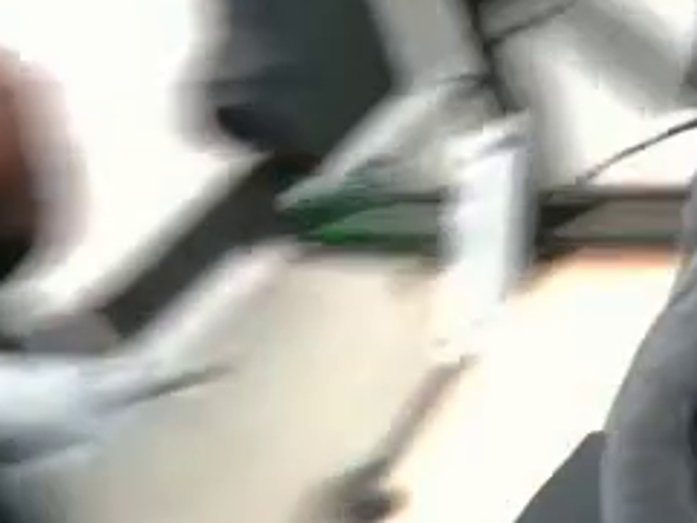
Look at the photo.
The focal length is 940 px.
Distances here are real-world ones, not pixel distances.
Straight-line distance, the point at (x=420, y=319) to the point at (x=539, y=264)?
9.6 centimetres
How far from the camera would you say the point at (x=420, y=319) is?
69.0 centimetres
Depth estimate for the point at (x=273, y=466), please.
61.6 centimetres
I need to know: is the point at (x=383, y=348) nearer the camera than the point at (x=565, y=359) is? True or false?
False
What distance separates the point at (x=640, y=452) from the camera?
6.8 centimetres
what depth is the point at (x=539, y=264) at
67.3 centimetres
